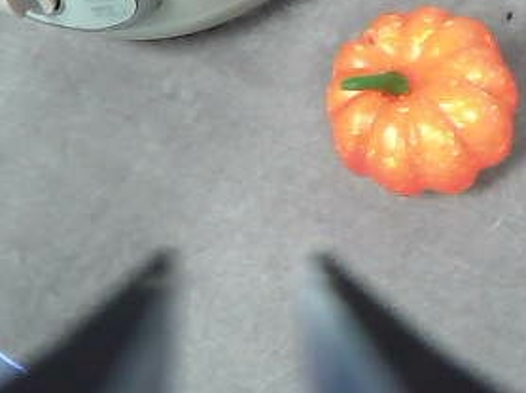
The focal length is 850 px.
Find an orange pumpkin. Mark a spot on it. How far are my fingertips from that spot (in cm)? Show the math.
Where the fingertips would meet: pixel (241, 269), depth ≈ 13.4 cm
Orange pumpkin: pixel (422, 93), depth ≈ 35.2 cm
Forward = object depth - fingertip depth = 35.2 - 13.4 = 21.8 cm
Right of the fingertips ≈ 7.5 cm
Down from the fingertips ≈ -3.1 cm
Total distance = sqrt(forward^2 + right^2 + down^2) = sqrt(21.8^2 + 7.5^2 + (-3.1)^2) = 23.3 cm
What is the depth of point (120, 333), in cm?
9.9
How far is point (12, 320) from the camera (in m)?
0.430
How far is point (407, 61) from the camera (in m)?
0.361
